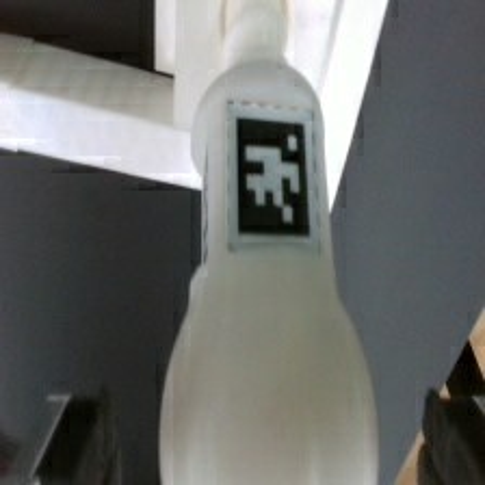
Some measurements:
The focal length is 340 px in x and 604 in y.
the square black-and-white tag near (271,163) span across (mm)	24
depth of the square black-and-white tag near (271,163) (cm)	9.5
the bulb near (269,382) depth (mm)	74
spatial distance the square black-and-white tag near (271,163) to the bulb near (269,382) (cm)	3.6
